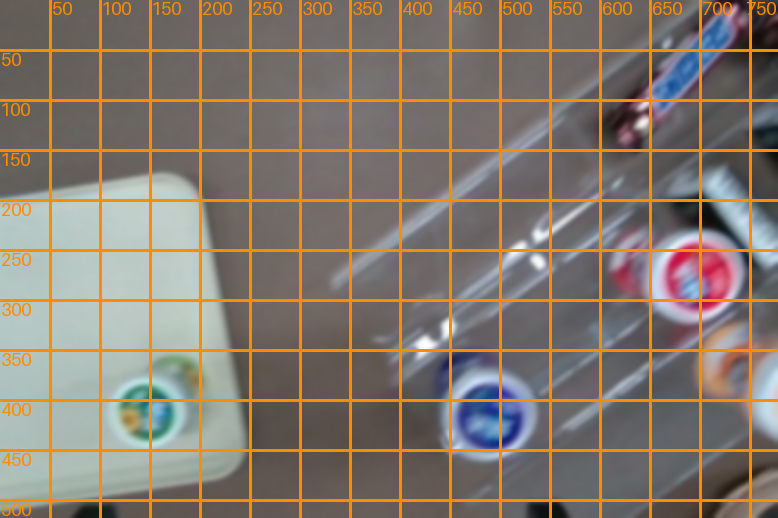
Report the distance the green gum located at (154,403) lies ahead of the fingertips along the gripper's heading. About 35.3 cm
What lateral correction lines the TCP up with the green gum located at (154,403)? 15.5 cm to the left
